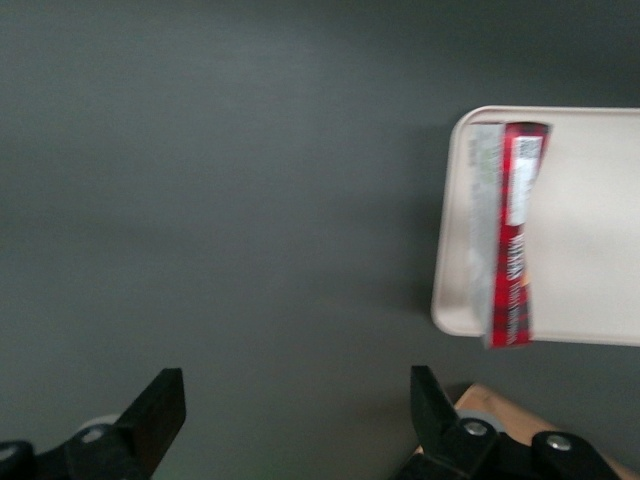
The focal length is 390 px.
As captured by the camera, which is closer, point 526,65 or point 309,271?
point 526,65

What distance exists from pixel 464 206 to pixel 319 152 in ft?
0.57

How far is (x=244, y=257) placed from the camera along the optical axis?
18.98 inches

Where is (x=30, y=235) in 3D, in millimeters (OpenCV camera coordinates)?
(-379, -13, 500)

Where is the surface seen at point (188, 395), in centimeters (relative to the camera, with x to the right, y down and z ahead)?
(-19.3, 21.5, 55.3)

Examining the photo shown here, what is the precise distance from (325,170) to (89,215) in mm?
303

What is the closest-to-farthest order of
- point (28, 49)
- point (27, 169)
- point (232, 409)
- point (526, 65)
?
1. point (526, 65)
2. point (28, 49)
3. point (27, 169)
4. point (232, 409)

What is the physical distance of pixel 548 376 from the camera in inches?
19.54

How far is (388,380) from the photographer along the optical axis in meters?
0.52

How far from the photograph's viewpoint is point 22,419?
23.36 inches

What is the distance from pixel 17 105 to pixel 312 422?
1.791 ft

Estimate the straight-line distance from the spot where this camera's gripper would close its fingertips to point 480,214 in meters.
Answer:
0.32

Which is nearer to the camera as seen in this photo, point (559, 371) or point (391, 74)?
point (391, 74)

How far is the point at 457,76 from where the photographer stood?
40.1cm

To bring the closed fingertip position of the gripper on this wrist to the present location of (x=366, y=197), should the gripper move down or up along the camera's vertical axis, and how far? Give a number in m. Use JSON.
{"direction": "up", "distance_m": 0.107}

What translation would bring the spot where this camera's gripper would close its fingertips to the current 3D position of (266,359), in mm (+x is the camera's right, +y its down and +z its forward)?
(-64, 102, 360)

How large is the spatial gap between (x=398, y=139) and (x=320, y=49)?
125 mm

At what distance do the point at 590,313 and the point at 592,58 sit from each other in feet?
0.94

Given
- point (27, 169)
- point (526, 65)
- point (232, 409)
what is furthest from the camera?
point (232, 409)

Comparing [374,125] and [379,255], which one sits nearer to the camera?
[374,125]

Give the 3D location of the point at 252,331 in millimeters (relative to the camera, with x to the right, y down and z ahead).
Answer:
(-93, 114, 513)

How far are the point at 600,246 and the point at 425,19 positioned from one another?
1.039 feet

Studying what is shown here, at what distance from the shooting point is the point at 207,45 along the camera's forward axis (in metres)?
0.41

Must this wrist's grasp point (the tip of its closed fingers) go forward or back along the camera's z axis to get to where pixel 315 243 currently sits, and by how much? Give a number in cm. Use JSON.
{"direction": "forward", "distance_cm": 30.5}

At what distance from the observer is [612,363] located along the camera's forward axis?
483 millimetres

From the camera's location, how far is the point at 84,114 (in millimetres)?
447

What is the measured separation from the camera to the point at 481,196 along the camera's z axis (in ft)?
1.32
